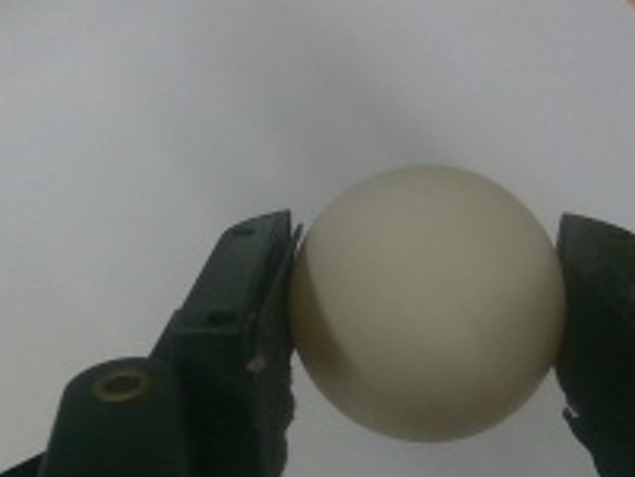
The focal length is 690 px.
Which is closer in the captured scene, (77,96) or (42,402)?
(42,402)

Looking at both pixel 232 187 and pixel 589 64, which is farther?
pixel 589 64

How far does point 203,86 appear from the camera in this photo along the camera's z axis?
28.8cm

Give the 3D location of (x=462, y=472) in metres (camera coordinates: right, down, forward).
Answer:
(0.056, 0.089, 0.259)

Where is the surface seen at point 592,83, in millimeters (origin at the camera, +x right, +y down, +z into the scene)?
(128, -72, 311)

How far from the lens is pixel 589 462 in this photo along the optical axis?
26.5 cm

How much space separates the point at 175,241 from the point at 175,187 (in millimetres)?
22

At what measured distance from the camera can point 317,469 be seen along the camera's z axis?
9.99 inches

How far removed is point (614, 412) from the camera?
0.256 ft

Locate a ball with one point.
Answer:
(424, 298)

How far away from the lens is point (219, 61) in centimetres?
29.2

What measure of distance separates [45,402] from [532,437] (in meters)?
0.18

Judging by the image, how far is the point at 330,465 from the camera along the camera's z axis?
10.02 inches

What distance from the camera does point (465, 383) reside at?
8.4 cm

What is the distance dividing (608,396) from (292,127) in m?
0.22

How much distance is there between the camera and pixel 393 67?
0.30 metres

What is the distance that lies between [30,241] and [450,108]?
18.0 centimetres

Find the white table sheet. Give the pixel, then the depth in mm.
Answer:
(4, 172), 270 mm

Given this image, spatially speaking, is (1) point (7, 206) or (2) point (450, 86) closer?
(1) point (7, 206)
